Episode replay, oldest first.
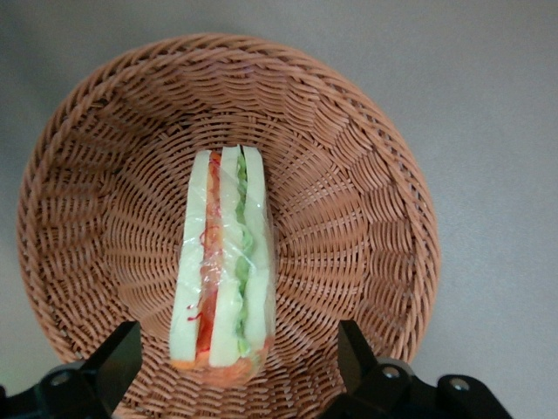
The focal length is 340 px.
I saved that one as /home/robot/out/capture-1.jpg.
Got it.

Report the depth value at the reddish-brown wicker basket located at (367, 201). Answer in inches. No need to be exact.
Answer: 9 in
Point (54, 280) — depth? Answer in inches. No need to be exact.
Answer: 10 in
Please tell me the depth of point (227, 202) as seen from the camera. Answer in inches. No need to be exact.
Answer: 8 in
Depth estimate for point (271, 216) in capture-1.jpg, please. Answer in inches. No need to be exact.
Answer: 9 in
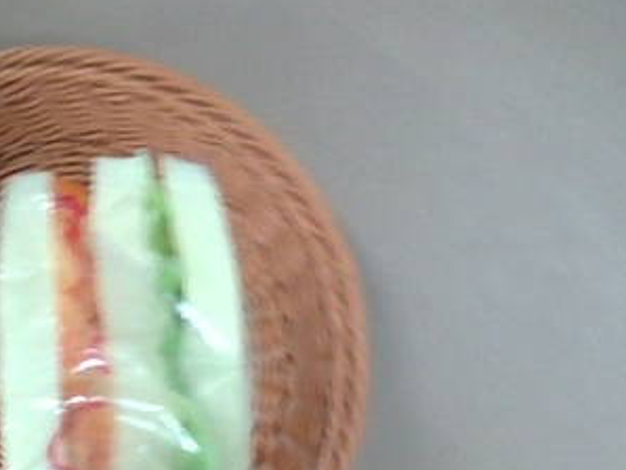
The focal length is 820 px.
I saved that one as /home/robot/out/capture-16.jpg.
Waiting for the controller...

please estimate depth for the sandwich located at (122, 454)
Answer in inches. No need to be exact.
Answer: 5 in
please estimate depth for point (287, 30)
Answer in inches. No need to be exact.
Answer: 16 in
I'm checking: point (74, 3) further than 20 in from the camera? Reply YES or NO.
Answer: NO
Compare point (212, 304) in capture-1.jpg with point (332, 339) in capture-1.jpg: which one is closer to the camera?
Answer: point (212, 304) in capture-1.jpg
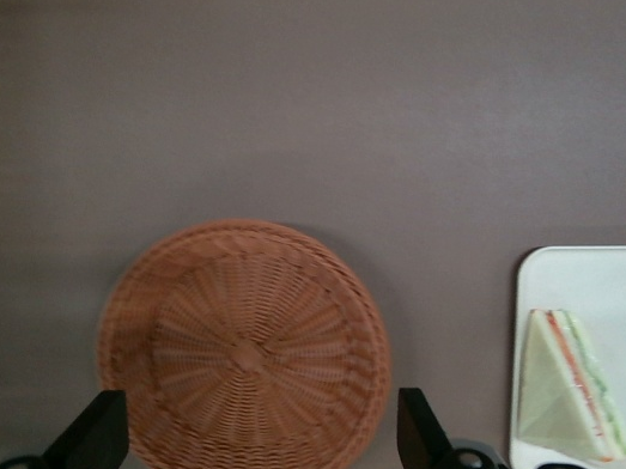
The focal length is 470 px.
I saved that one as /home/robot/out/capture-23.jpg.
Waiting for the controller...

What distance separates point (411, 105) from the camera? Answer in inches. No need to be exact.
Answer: 19 in
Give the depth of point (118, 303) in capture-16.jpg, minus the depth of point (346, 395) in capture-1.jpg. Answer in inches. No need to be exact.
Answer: 2 in
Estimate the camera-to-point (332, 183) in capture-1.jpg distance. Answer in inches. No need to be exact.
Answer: 10 in
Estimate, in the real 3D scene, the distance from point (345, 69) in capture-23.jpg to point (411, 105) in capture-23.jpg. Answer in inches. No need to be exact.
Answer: 3 in
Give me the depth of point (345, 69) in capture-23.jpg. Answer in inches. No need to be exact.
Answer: 19 in
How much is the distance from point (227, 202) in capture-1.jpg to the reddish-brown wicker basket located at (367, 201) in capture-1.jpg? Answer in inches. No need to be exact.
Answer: 4 in
